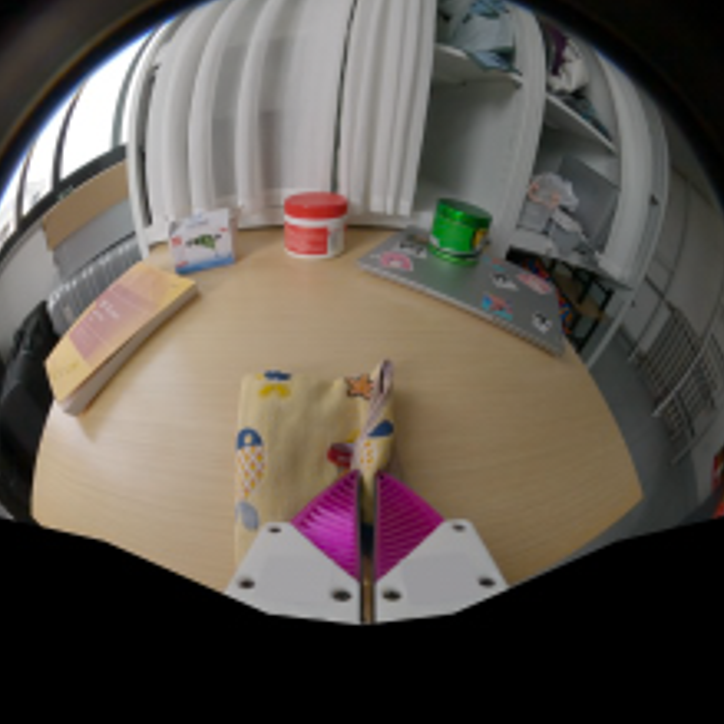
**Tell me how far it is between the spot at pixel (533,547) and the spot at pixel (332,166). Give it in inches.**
22.3in

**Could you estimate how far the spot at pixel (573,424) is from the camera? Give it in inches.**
9.6in

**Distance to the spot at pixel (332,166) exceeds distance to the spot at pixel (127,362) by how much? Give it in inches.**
6.3in

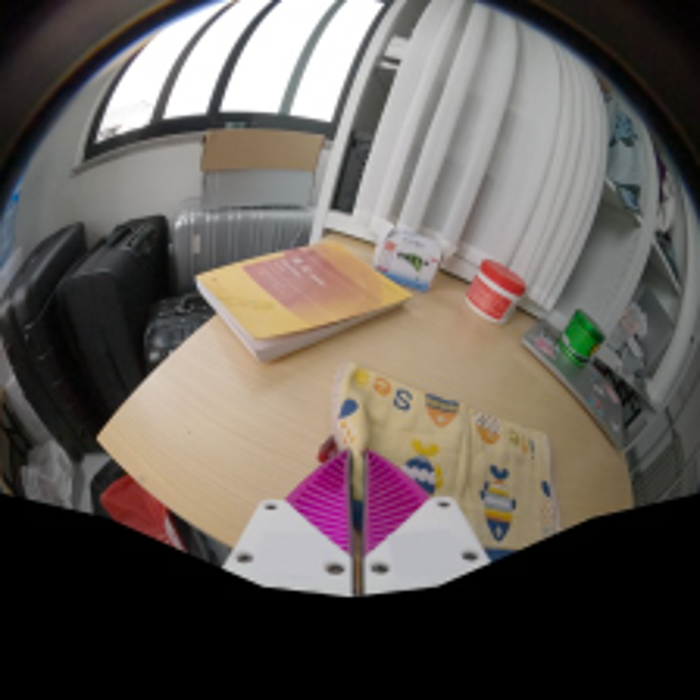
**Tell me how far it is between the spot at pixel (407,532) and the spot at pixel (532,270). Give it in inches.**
21.6in

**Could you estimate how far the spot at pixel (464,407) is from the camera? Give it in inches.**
9.9in

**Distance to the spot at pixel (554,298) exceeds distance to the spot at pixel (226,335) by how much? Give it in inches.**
8.0in

